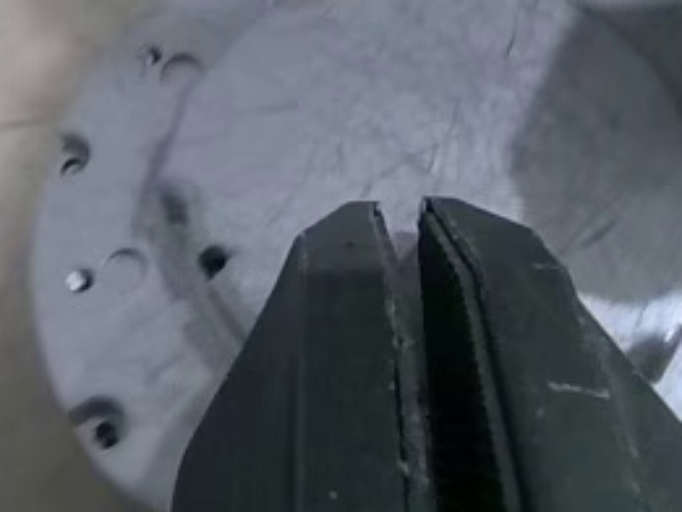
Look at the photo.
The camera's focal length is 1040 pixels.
- Could you estimate how far the surface at x=299, y=437 is from the camera? Give it in centimetres.
- Approx. 6.4cm
- In this picture, how far from the camera is the surface at x=623, y=171? Give it in centimetres.
- Approx. 11.5cm
- camera to the lid at x=455, y=173 distance pls
Give it in centimetres.
- Approx. 11.5cm
- Which is nearest the camera out of the surface at x=304, y=205 and the surface at x=259, y=359?
- The surface at x=259, y=359
